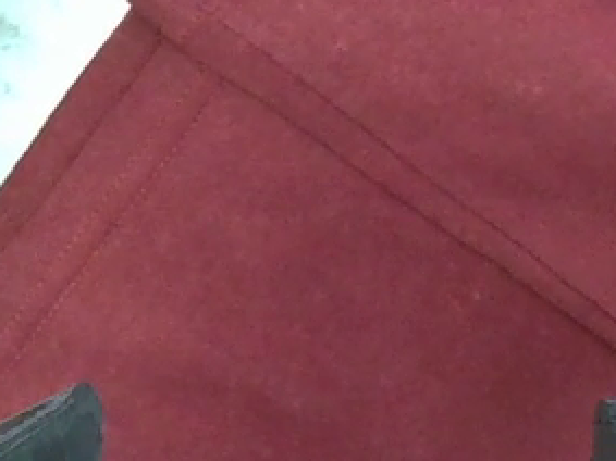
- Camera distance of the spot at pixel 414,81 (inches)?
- 9.3 inches
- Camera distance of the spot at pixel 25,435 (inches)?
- 4.8 inches
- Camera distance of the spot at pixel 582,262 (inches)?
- 9.7 inches
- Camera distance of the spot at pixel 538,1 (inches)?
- 9.4 inches
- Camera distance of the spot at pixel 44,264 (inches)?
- 9.2 inches
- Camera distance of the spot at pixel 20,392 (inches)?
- 9.3 inches
